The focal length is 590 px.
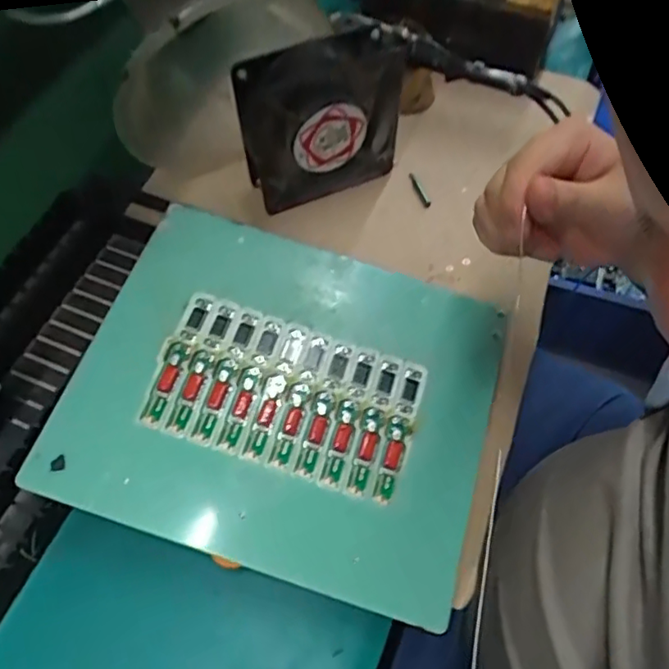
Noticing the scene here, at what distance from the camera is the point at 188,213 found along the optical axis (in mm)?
421

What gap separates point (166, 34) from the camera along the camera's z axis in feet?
1.143

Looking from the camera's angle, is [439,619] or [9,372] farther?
[9,372]

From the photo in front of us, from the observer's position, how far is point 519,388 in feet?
1.379

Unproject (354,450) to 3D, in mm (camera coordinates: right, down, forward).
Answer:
(13, 73, 367)

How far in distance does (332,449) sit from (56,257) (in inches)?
10.69

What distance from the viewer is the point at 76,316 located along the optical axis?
44.8 cm

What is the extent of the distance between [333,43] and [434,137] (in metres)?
0.148

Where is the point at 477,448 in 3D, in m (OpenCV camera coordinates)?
(0.093, 0.074, 0.380)

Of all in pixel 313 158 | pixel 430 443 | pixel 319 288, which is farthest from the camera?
pixel 313 158

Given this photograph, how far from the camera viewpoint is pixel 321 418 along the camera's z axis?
0.372m

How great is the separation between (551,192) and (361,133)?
186 mm

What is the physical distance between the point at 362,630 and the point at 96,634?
6.05 inches

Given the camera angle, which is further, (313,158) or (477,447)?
(313,158)

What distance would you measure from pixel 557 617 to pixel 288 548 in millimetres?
162

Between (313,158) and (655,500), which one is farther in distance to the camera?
(313,158)

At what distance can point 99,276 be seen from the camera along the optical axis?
46.3cm

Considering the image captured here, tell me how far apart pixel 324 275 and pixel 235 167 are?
16.0 cm

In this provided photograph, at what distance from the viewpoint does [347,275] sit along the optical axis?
41.8 centimetres

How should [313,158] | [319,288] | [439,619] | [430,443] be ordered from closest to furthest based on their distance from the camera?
[439,619], [430,443], [319,288], [313,158]

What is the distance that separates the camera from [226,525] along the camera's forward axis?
0.338 meters

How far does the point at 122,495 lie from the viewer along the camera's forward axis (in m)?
0.338

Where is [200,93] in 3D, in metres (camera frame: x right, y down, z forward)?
(-0.105, -0.189, 0.459)
